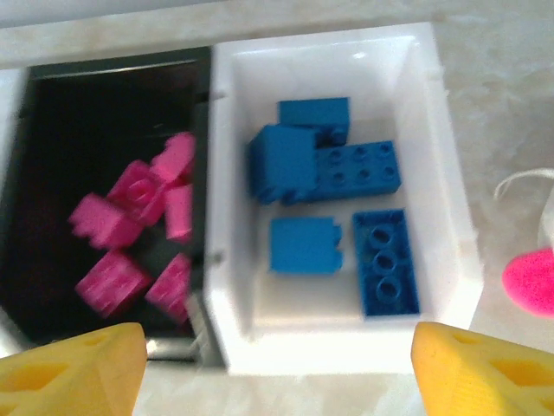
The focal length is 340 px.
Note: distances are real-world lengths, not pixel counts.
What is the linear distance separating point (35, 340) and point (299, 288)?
15.8 cm

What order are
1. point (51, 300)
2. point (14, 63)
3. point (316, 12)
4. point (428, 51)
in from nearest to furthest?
1. point (428, 51)
2. point (51, 300)
3. point (316, 12)
4. point (14, 63)

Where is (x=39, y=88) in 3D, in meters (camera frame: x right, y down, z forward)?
(-0.145, -0.075, 0.205)

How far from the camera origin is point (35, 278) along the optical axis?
194mm

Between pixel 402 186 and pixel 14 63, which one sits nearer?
pixel 402 186

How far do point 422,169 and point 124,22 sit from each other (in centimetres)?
30.1

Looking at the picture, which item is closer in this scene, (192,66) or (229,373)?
(192,66)

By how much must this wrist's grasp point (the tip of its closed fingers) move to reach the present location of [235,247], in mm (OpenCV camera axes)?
(-22, -18, 77)

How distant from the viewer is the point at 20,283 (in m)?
0.185

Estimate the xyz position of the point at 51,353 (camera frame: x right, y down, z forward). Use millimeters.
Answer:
(-48, 30, 72)

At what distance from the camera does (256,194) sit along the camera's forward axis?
215 millimetres

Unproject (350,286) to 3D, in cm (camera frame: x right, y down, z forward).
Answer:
(4.8, 4.9, 22.2)

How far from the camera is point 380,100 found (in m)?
0.231

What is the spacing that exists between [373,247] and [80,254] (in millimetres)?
195

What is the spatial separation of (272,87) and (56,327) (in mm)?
198

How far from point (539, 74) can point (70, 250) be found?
0.356 m

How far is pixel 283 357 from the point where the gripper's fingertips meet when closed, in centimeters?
9.8

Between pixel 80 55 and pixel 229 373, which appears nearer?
pixel 229 373

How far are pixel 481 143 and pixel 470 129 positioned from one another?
13mm

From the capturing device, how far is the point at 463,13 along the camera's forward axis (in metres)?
0.274

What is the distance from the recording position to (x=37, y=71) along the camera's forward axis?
205 mm

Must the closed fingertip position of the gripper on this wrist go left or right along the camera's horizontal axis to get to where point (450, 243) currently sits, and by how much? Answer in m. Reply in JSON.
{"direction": "right", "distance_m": 0.078}

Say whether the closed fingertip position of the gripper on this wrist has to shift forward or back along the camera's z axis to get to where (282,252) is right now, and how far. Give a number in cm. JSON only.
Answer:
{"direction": "forward", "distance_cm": 10.7}

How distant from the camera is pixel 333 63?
0.654 feet

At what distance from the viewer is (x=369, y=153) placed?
8.84 inches

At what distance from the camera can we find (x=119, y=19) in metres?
0.318

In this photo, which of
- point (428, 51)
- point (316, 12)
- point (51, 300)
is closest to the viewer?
point (428, 51)
